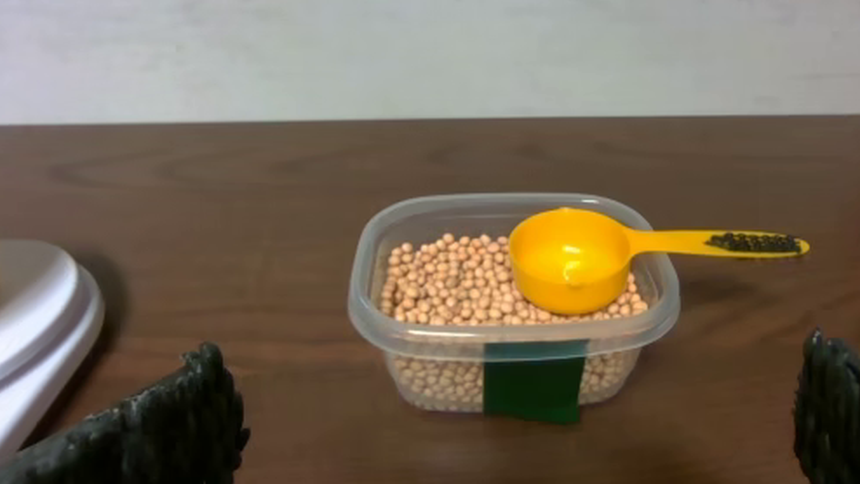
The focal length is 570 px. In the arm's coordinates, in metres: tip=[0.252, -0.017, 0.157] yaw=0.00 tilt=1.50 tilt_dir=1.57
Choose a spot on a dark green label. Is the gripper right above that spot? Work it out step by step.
Dark green label: at (533, 383)
Spot straight below the gripper: below the picture
Error right in the picture ~ 0.015 m
Error up in the picture ~ 0.129 m
Picture right, in the arm's axes = (cos(yaw), sin(yaw)) = (cos(0.00), sin(0.00)) = (1.000, 0.000)
Picture up, in the arm's axes = (-sin(yaw), cos(yaw)) = (0.000, 1.000)
Move = error right * picture right + error up * picture up = 0.015 * (1.000, 0.000) + 0.129 * (0.000, 1.000) = (0.015, 0.129) m
New position = tip + move = (0.252, -0.017) + (0.015, 0.129) = (0.267, 0.112) m
Length of the move = sqrt(0.015**2 + 0.129**2) = 0.130 m
Lined up (within 0.02 m)? 0.130 >= 0.02, so no
